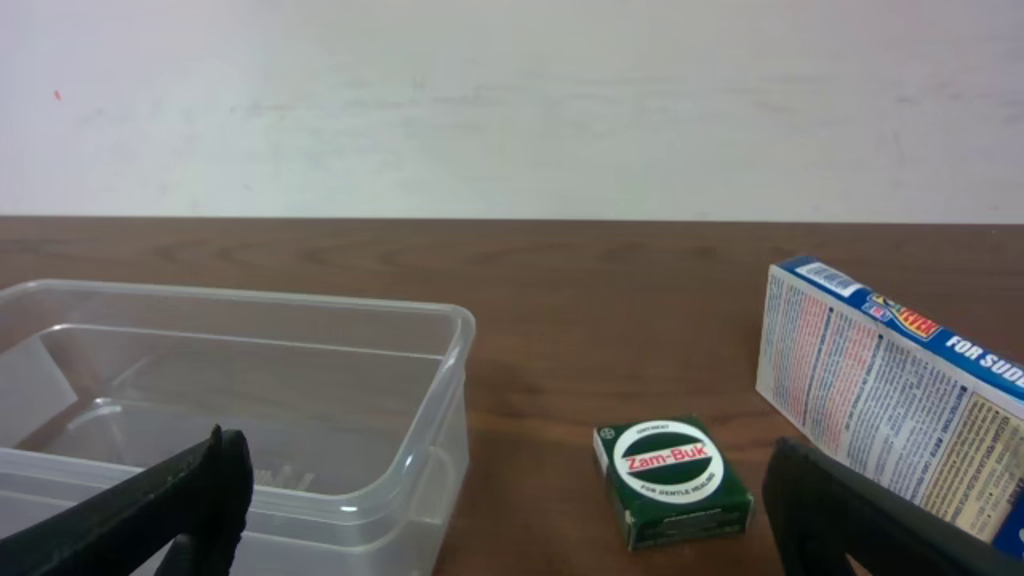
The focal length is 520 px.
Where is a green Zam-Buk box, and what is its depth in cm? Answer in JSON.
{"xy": [676, 474], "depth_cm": 26.6}
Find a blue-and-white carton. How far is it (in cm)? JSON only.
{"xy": [896, 407], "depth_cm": 24.8}
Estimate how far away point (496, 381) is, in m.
0.376
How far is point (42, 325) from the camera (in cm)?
33.8
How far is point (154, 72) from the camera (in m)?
0.605
